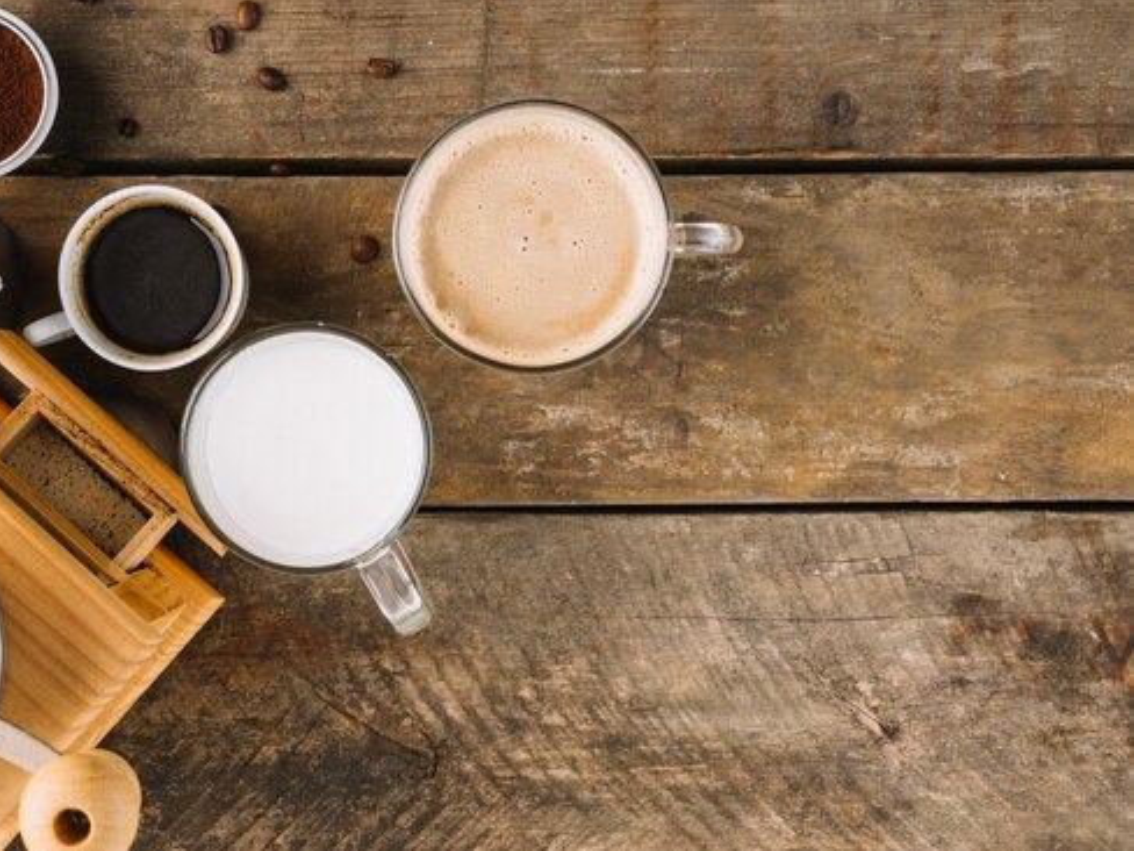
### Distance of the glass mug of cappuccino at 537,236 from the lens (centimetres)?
71.7 centimetres.

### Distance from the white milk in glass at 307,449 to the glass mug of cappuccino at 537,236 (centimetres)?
10.9 centimetres.

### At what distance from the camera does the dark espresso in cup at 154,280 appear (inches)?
28.6 inches.

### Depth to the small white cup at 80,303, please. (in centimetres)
72.5 centimetres.

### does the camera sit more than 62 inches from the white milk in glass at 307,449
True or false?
False.

